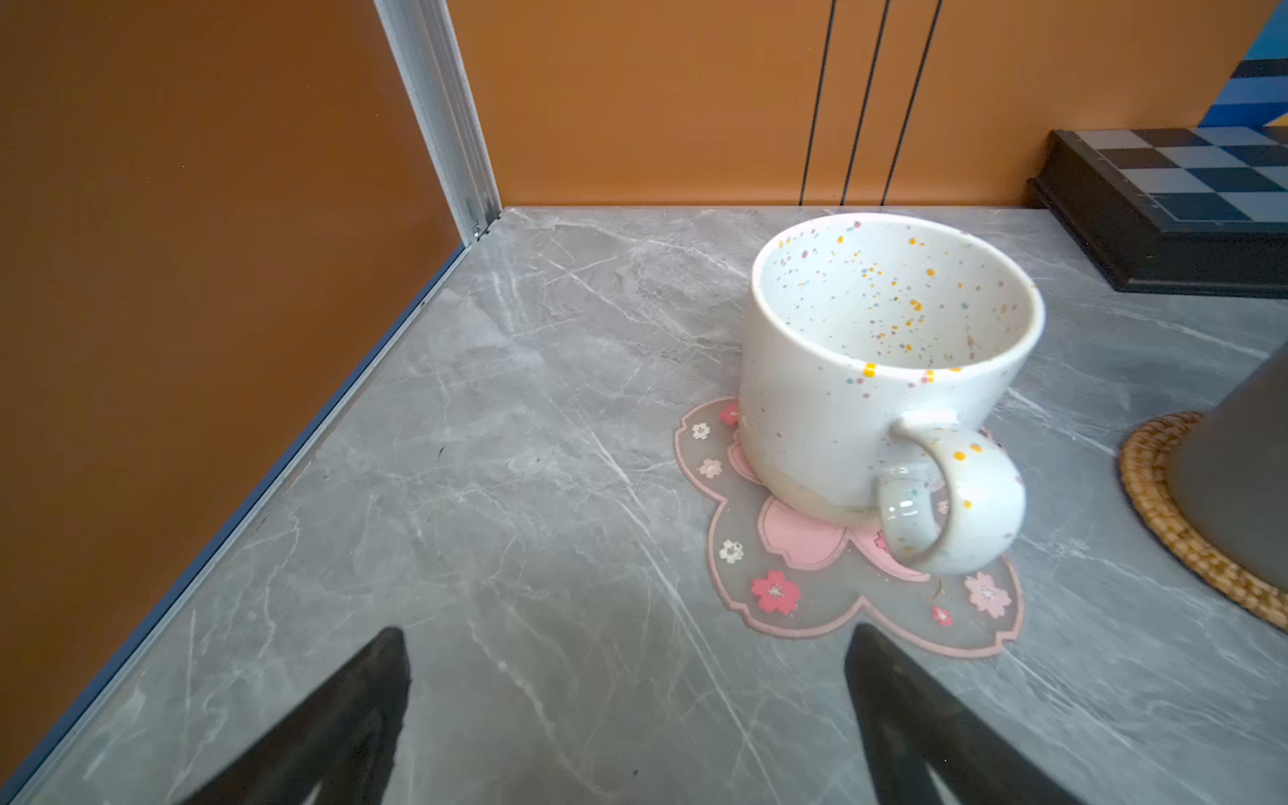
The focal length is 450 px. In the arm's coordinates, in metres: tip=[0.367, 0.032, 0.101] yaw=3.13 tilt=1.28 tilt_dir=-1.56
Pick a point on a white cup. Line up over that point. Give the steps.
White cup: at (896, 316)
Going straight down, the gripper lands at: (645, 753)
Gap right in the image: about 0.120 m
Gap up in the image: about 0.132 m
Image right, in the arm's axes = (cos(yaw), sin(yaw)) = (cos(3.13), sin(3.13)) = (-1.000, 0.012)
Image up, in the arm's axes = (-sin(yaw), cos(yaw)) = (-0.012, -1.000)
Move = gap right * image right + gap up * image up = 0.120 * (-1.000, 0.012) + 0.132 * (-0.012, -1.000) = (-0.122, -0.131) m
Goal = tip + move = (0.367, 0.032) + (-0.122, -0.131) = (0.245, -0.099) m
Distance to move = sqrt((-0.122)^2 + (-0.131)^2) = 0.179 m
Lined up already (within 0.02 m)? 0.179 >= 0.02, so no
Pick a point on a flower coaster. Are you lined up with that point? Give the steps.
Flower coaster: at (798, 571)
Going straight down, the gripper lands at: (645, 753)
Gap right in the image: about 0.066 m
Gap up in the image: about 0.055 m
Image right, in the arm's axes = (cos(yaw), sin(yaw)) = (cos(3.13), sin(3.13)) = (-1.000, 0.012)
Image up, in the arm's axes = (-sin(yaw), cos(yaw)) = (-0.012, -1.000)
Move = gap right * image right + gap up * image up = 0.066 * (-1.000, 0.012) + 0.055 * (-0.012, -1.000) = (-0.067, -0.054) m
Goal = tip + move = (0.367, 0.032) + (-0.067, -0.054) = (0.300, -0.022) m
Distance to move = sqrt((-0.067)^2 + (-0.054)^2) = 0.086 m
Lined up (within 0.02 m)? 0.086 >= 0.02, so no
